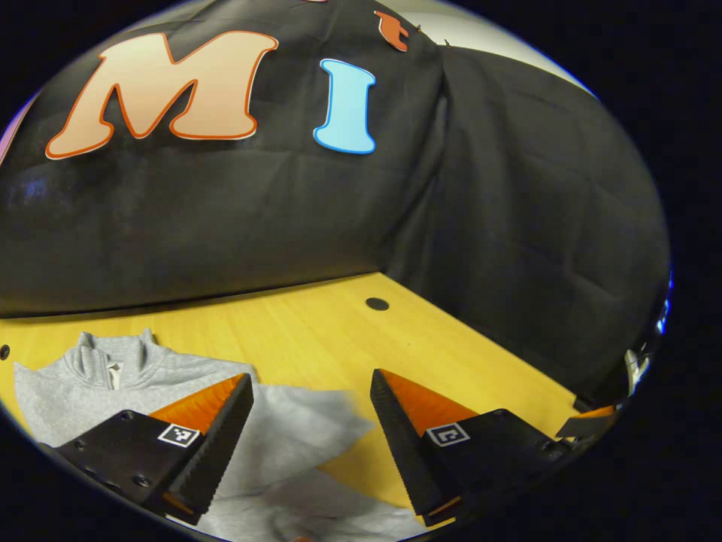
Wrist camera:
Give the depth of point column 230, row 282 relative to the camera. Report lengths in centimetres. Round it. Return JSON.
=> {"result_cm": 38}
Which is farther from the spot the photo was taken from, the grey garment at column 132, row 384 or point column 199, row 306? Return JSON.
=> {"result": "point column 199, row 306"}
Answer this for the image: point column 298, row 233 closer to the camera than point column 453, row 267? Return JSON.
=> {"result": true}
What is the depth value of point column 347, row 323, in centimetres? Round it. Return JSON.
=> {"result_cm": 43}
